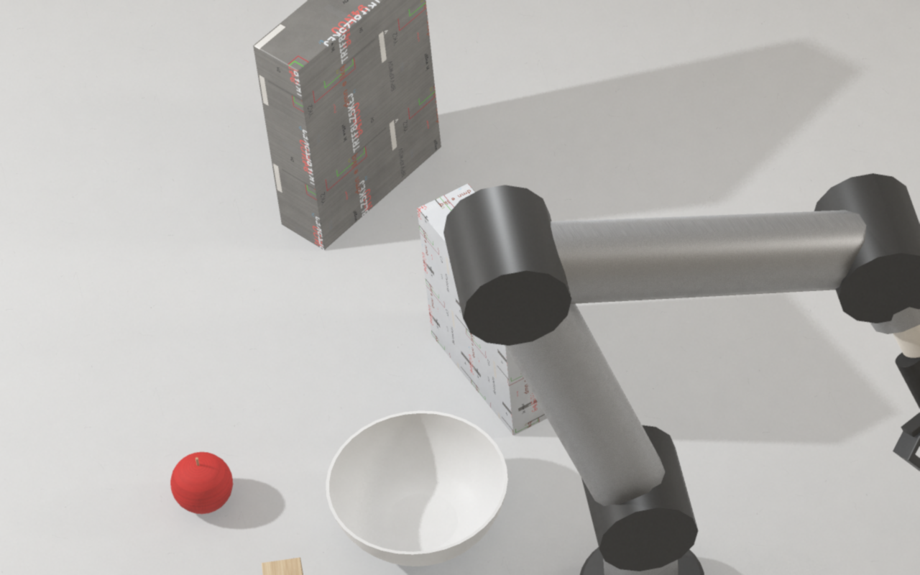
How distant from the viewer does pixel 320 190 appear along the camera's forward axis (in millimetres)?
3440

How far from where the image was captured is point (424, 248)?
330.8 cm

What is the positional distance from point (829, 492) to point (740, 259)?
445 mm

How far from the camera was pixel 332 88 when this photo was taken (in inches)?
132.60

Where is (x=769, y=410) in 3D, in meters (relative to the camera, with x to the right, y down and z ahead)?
(0.303, 0.121, 3.319)

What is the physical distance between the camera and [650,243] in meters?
2.834

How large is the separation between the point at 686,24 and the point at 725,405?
0.538 m

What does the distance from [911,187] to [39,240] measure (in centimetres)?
90.7

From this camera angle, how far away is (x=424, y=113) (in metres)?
3.528

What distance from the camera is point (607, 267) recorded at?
2809mm

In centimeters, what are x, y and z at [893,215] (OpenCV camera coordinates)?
(37.9, -6.3, 296.3)

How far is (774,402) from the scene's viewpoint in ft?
10.912

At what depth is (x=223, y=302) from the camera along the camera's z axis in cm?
346.3

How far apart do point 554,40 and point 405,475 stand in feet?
2.045

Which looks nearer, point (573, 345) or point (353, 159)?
point (573, 345)

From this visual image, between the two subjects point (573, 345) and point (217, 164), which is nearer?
point (573, 345)

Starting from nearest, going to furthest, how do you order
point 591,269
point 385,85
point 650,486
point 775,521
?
1. point 591,269
2. point 650,486
3. point 775,521
4. point 385,85
